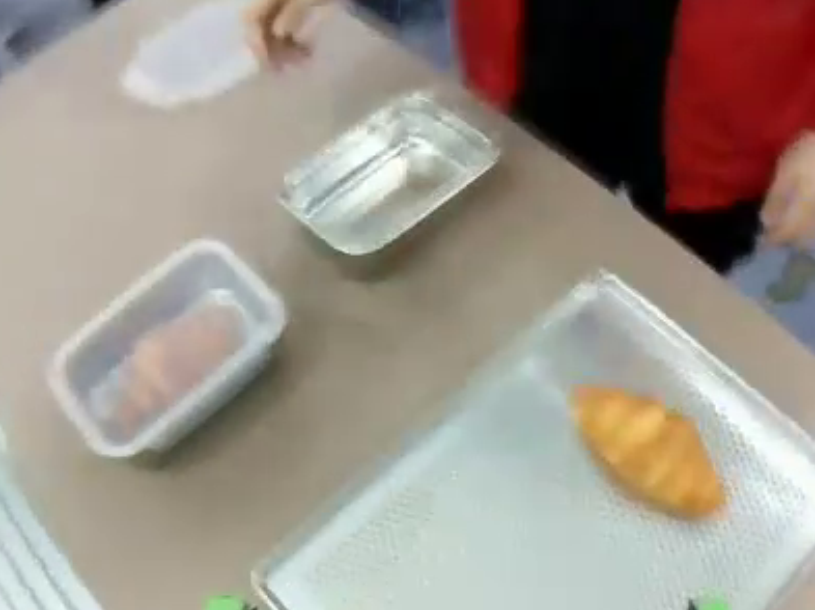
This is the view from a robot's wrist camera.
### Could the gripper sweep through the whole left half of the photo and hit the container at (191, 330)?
Yes.

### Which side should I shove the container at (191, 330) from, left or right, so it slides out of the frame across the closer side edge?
Right.

